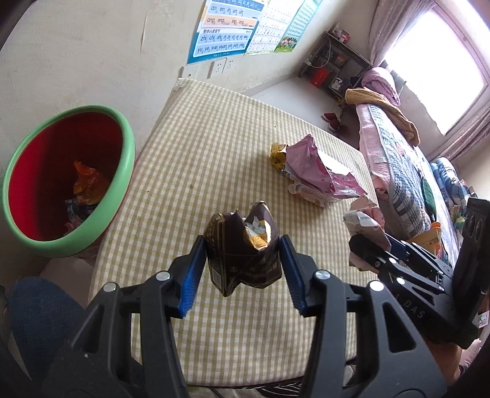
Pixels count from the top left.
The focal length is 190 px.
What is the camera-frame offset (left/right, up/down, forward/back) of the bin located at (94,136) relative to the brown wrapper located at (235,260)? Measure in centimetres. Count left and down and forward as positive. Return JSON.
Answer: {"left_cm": 27.1, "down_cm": -13.9, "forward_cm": 15.9}
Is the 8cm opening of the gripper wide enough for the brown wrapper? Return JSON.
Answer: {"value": true}
